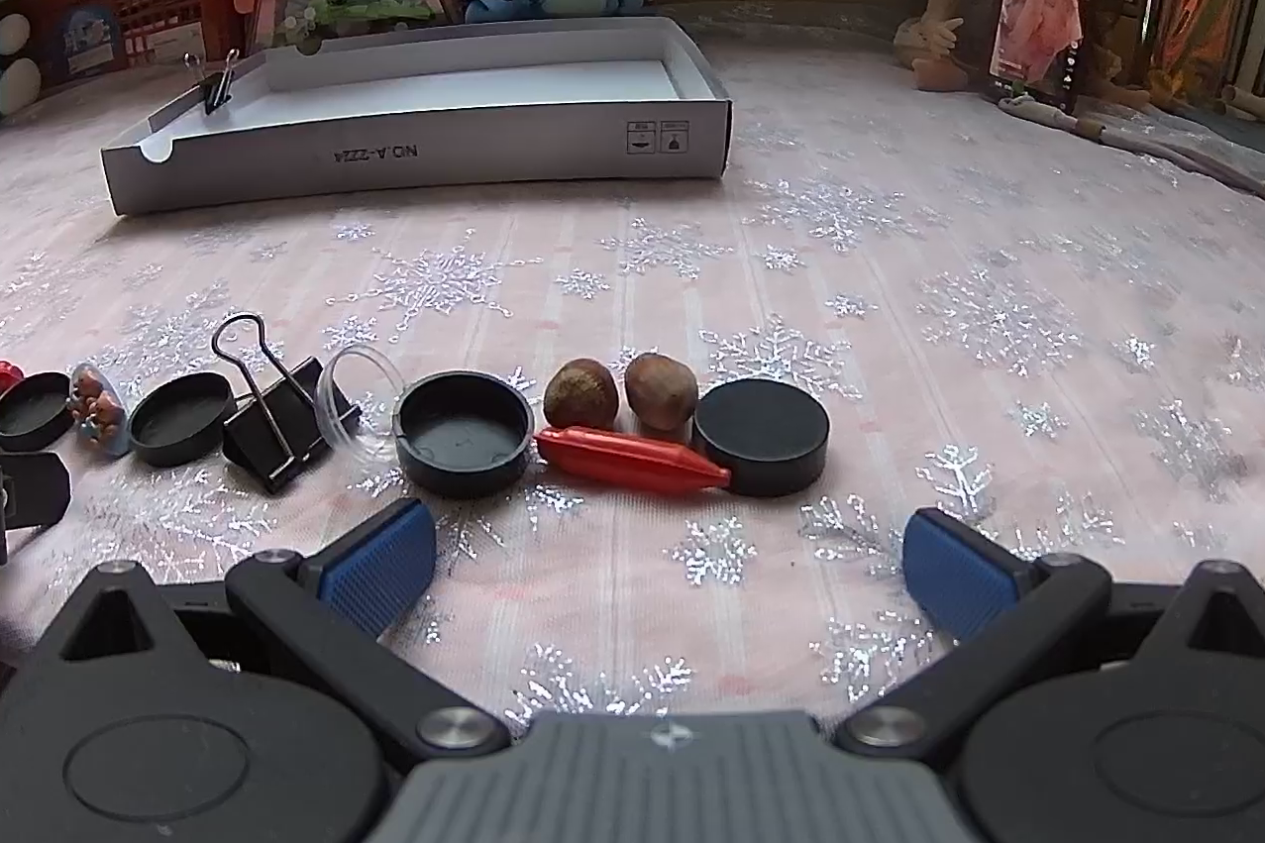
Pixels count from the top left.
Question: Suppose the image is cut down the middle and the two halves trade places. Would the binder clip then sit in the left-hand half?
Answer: no

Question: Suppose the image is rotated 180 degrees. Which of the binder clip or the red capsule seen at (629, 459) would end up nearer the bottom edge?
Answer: the binder clip

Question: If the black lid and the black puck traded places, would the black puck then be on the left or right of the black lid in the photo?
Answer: left

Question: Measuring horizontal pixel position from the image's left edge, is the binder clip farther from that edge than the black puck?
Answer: no

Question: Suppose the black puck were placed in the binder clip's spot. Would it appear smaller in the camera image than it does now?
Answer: yes

